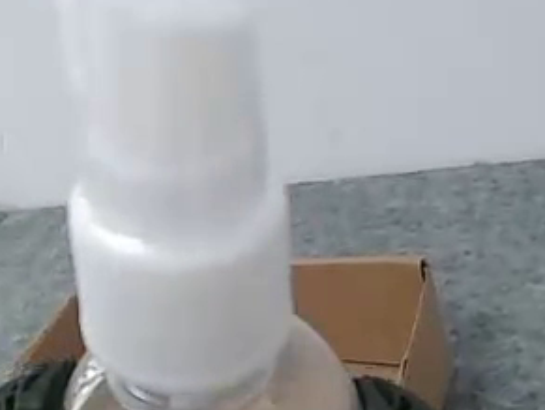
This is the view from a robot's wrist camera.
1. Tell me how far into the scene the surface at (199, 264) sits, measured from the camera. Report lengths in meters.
The depth is 0.09 m.
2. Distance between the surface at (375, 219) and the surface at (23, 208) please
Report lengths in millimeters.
My estimate is 288 mm.
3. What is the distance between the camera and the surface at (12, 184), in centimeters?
Close to 63 cm.
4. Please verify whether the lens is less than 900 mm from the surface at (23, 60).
yes
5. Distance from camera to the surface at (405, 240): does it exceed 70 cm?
no
